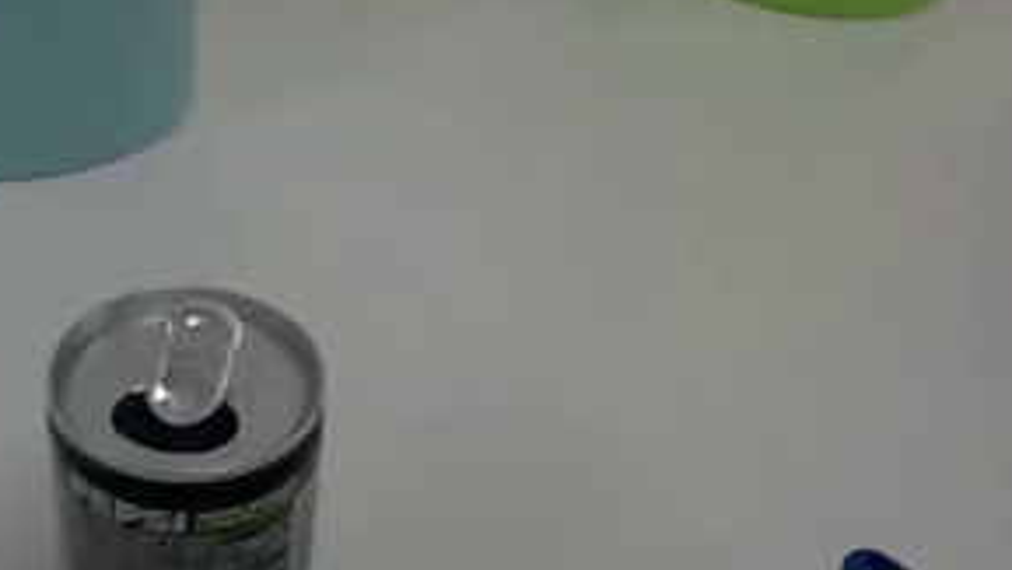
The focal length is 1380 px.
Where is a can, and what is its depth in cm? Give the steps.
Position in the image: (187, 543)
Endpoints: (61, 543), (313, 543)
Apparent span = 313 - 61 = 252 px
True span: about 4.8 cm
Depth = focal length * true span / apparent span = 1380 * 4.8 / 252 = 26.3 cm
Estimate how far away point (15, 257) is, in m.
0.448
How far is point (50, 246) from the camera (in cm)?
45.3
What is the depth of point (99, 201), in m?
0.478
